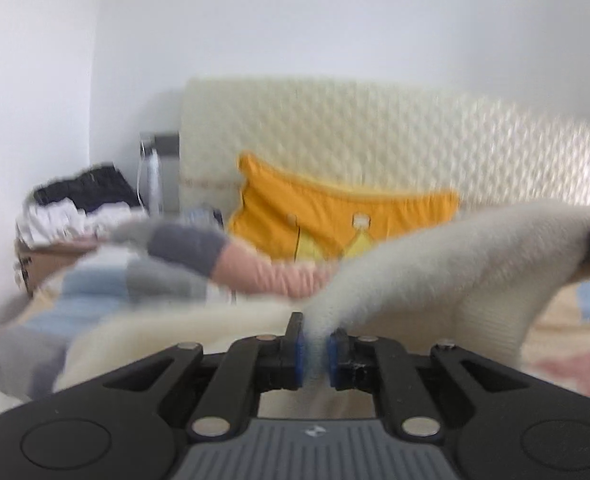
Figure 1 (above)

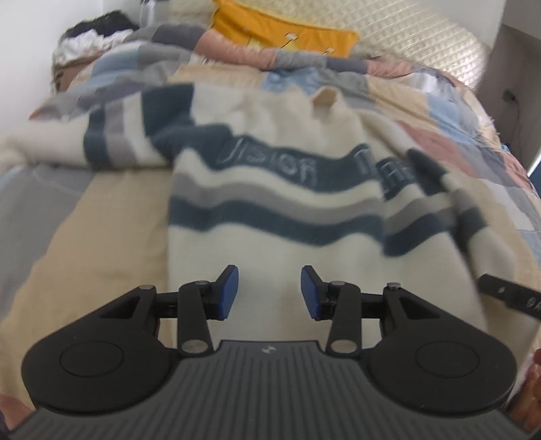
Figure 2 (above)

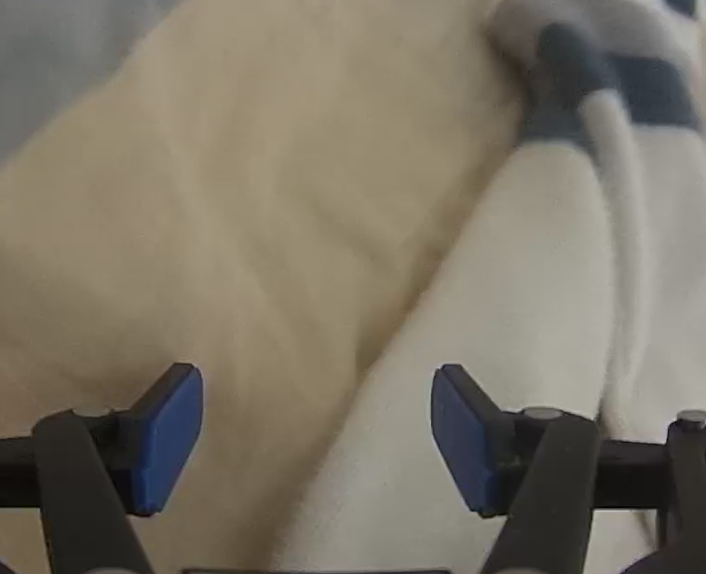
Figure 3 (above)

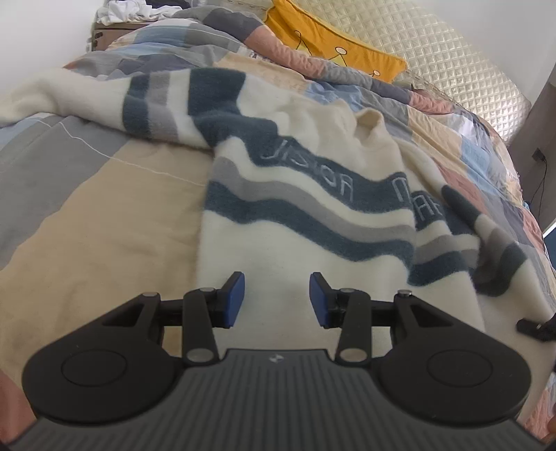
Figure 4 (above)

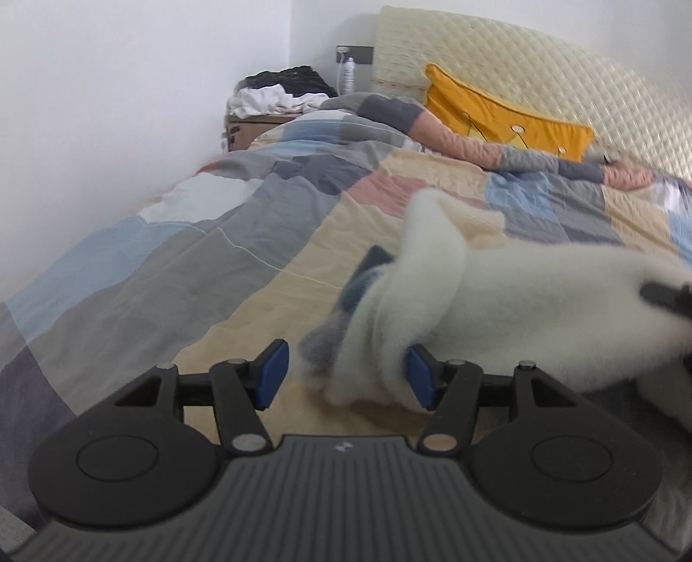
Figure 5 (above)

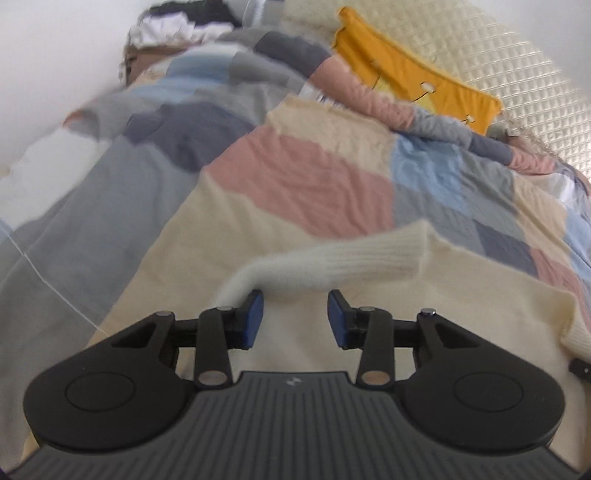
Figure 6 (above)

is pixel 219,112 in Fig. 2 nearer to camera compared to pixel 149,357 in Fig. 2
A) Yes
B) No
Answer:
B)
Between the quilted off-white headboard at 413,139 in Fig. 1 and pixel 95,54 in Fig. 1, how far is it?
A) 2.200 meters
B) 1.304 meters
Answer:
B)
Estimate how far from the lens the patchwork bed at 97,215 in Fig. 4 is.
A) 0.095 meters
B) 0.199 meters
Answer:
B)
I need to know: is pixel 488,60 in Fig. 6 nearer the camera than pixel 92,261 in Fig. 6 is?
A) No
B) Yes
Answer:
A)
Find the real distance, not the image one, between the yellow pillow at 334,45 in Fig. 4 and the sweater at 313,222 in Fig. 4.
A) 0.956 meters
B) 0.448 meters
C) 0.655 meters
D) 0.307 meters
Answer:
A)
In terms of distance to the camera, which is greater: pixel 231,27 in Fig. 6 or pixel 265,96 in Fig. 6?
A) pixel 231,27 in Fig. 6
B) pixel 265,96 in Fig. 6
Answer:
A)
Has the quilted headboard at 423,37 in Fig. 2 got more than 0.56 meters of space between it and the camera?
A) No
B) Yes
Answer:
B)
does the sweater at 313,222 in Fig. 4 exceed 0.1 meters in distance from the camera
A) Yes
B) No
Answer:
A)
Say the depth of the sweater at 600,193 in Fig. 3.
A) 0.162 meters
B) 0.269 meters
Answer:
B)
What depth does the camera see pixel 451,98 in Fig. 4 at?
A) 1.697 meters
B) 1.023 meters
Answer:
B)
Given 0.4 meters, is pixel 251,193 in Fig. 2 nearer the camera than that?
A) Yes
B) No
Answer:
A)
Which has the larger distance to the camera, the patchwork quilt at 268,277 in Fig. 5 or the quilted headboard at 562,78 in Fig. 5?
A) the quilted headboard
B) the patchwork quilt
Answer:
A)
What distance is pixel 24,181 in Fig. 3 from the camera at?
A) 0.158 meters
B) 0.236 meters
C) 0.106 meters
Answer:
A)
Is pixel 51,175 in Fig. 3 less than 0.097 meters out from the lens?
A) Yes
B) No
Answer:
B)
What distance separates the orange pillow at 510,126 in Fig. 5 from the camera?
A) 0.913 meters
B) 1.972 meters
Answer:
A)
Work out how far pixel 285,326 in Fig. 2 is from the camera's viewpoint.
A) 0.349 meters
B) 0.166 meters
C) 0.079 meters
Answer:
B)
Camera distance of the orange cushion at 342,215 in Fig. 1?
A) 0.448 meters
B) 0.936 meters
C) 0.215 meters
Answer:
B)
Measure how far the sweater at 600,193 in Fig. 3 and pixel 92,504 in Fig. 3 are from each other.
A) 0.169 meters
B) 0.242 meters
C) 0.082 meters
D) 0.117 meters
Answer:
B)
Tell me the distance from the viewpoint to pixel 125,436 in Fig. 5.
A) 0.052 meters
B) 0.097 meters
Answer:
A)
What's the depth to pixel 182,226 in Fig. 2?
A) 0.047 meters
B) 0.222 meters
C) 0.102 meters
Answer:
B)
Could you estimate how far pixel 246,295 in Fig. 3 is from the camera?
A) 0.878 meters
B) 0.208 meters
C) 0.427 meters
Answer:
B)
